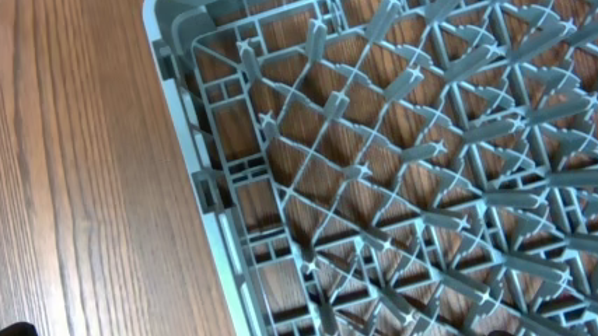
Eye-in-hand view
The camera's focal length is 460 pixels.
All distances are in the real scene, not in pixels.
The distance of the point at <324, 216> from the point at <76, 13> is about 29.6cm.
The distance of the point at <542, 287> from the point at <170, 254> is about 31.7cm.
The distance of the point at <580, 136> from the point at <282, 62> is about 25.3cm.
